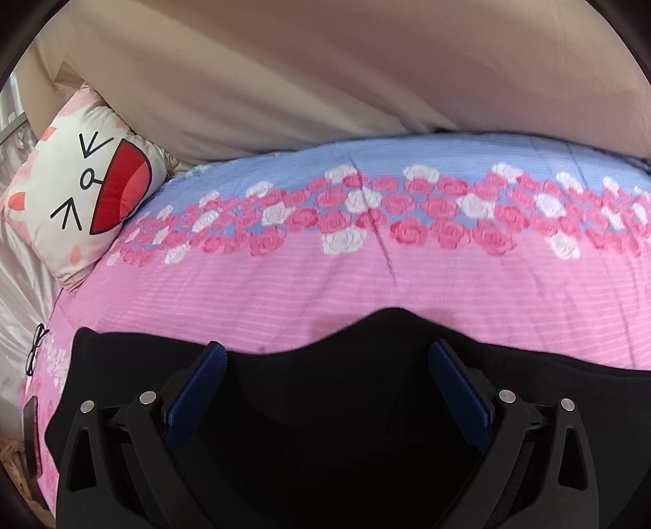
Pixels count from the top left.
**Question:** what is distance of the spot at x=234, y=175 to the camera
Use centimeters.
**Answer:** 35.4

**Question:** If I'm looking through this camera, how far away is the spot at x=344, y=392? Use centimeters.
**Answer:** 10.9

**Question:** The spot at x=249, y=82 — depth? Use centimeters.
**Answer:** 23.5

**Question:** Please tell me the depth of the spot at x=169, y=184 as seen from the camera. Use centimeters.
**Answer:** 42.6

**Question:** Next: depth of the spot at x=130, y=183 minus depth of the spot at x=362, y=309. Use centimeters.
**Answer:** 19.4

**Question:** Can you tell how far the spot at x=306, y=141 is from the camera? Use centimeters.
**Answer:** 32.5

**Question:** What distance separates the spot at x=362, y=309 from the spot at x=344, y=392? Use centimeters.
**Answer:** 5.9

